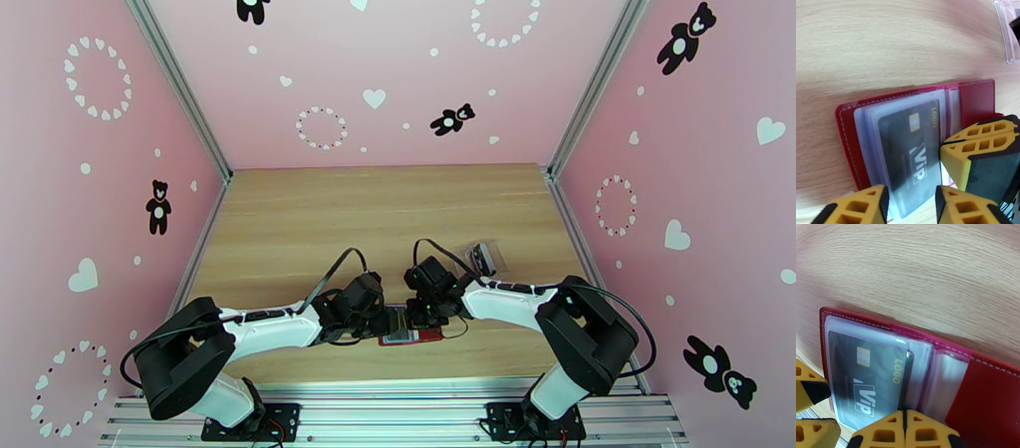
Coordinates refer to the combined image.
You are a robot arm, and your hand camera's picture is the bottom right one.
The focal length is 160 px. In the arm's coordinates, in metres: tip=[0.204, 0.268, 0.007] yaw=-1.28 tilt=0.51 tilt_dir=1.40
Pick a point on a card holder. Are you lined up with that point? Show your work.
Card holder: pixel (1001, 396)
Going straight down, the gripper lands at: (911, 412)
Error right in the picture ~ 0.051 m
Error up in the picture ~ 0.028 m
Picture right, in the arm's axes = (cos(yaw), sin(yaw)) = (cos(-1.28), sin(-1.28)) = (0.287, -0.958)
Picture up, in the arm's axes = (-sin(yaw), cos(yaw)) = (0.958, 0.287)
Move = error right * picture right + error up * picture up = 0.051 * (0.287, -0.958) + 0.028 * (0.958, 0.287) = (0.041, -0.041) m
New position = tip + move = (0.204, 0.268) + (0.041, -0.041) = (0.245, 0.227) m
Length of the move = sqrt(0.041**2 + (-0.041)**2) = 0.058 m
Lined up (within 0.02 m)? 0.058 >= 0.02, so no
